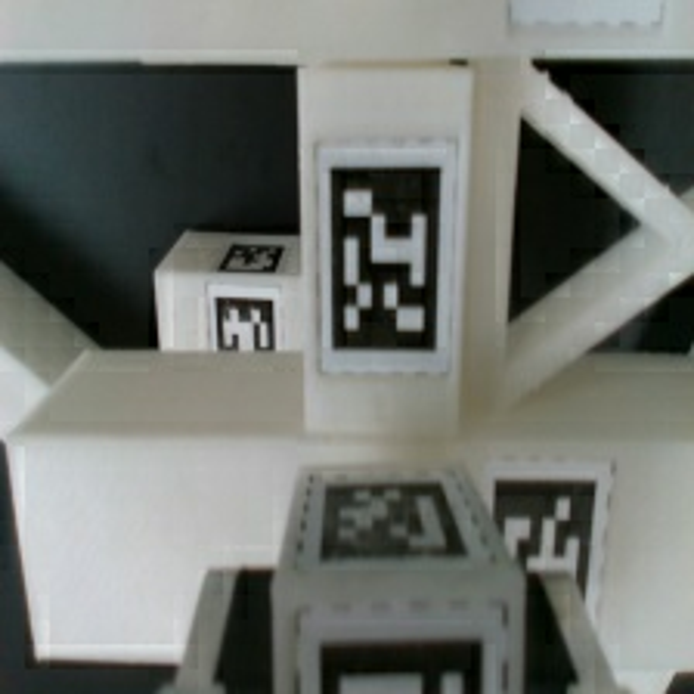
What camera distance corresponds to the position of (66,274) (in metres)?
0.20

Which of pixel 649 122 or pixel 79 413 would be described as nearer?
pixel 79 413

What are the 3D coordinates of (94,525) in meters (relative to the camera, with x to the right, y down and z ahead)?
(-0.053, 0.021, 0.101)

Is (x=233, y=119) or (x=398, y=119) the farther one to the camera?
(x=233, y=119)

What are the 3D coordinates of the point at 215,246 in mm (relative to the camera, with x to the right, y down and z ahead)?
(-50, -20, 180)

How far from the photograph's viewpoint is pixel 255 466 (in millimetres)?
98

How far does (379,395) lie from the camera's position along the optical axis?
0.10 m

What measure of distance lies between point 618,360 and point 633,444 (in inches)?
0.99

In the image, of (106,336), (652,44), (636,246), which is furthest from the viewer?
(106,336)

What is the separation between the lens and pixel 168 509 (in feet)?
0.33

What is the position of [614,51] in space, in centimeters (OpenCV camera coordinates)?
(4.4, -2.7, 8.3)

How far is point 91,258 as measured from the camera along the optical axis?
0.20 m

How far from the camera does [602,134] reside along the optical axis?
0.10m

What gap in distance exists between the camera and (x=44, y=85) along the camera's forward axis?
0.19 metres

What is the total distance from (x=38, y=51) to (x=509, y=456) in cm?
9.5

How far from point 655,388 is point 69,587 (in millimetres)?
128

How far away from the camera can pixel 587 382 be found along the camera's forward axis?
111 millimetres

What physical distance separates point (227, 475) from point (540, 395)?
67 mm

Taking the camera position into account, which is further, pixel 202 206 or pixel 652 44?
pixel 202 206

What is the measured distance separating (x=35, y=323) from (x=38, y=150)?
0.04 metres

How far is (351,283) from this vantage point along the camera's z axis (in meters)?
0.09

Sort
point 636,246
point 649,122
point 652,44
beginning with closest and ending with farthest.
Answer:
point 652,44 → point 636,246 → point 649,122

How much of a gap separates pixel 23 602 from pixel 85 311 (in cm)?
9.1
